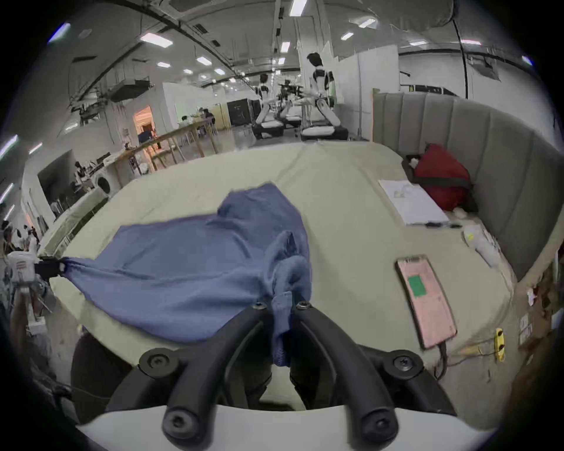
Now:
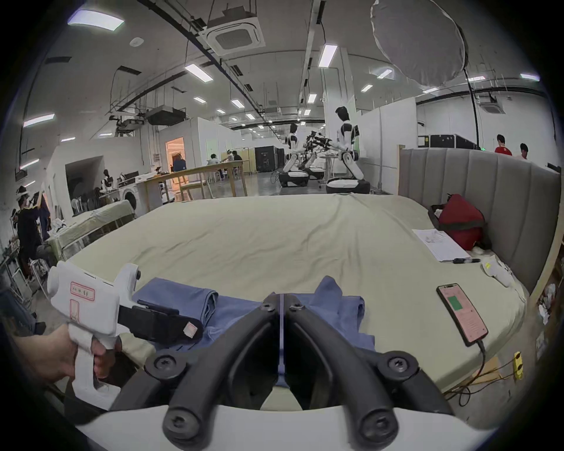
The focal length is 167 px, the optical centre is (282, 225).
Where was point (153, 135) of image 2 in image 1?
[119, 111]
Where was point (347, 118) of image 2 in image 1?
[320, 64]
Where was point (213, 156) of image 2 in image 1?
[184, 117]
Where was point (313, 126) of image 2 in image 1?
[289, 74]
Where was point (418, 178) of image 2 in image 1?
[393, 124]
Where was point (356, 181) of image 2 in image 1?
[332, 127]
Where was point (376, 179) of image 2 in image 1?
[355, 125]
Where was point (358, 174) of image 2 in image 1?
[334, 120]
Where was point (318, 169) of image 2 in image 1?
[294, 117]
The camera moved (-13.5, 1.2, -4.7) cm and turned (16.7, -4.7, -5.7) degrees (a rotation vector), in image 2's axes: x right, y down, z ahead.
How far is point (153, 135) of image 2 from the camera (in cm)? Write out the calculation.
Same point in image 1: (119, 111)
Lens distortion: too large to triangulate
Depth ≈ 544.9 cm
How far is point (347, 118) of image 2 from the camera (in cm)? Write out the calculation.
Same point in image 1: (320, 64)
Lens distortion: too large to triangulate
Depth ≈ 217.0 cm
